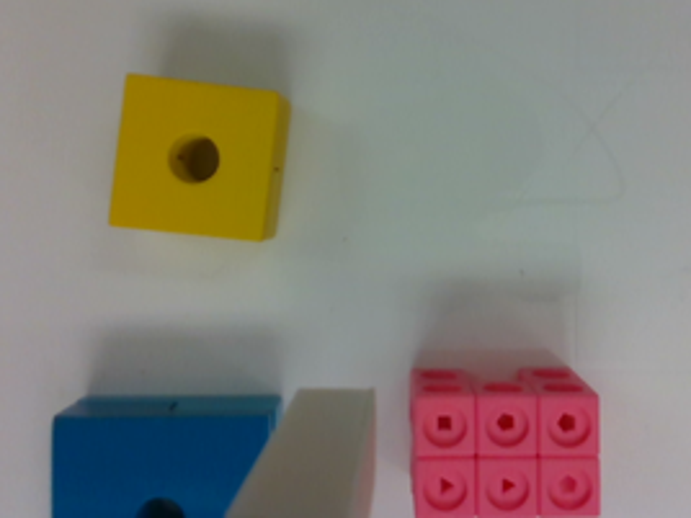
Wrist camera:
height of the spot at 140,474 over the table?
about 2.7 centimetres
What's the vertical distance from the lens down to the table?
about 28.0 centimetres
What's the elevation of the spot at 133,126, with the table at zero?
about 2.8 centimetres
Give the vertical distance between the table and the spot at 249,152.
about 2.7 centimetres
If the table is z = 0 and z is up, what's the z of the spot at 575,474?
about 3.9 centimetres
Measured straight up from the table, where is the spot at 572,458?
about 3.9 centimetres
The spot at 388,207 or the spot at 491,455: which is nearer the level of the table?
the spot at 388,207
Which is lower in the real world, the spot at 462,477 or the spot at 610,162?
the spot at 610,162
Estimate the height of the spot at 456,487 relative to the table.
about 3.8 centimetres
